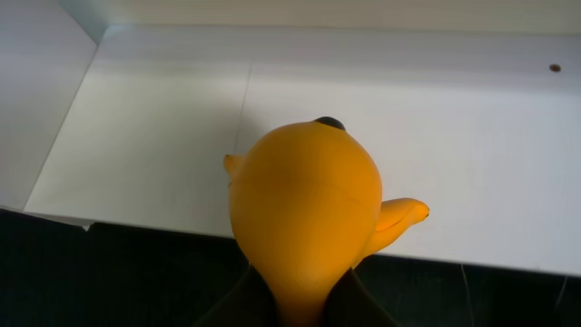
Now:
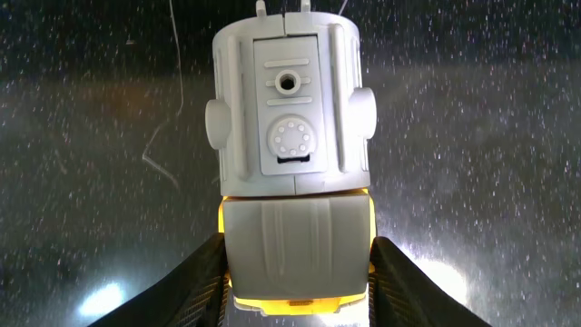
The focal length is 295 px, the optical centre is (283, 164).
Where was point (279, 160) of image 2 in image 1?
out of view
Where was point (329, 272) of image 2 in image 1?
out of view
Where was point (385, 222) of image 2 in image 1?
out of view
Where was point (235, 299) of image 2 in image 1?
on the gripper
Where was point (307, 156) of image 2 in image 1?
out of view
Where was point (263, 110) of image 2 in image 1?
out of view
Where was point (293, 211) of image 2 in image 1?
out of view
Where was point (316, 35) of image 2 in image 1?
out of view
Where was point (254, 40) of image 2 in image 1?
out of view
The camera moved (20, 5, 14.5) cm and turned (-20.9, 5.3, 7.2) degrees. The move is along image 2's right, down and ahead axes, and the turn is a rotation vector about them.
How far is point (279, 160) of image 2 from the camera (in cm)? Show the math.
Match in image 1: out of view, so can't triangulate
Estimated depth ≈ 7.7 cm
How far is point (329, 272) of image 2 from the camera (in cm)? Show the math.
Match in image 1: out of view, so can't triangulate
Estimated depth ≈ 7.9 cm
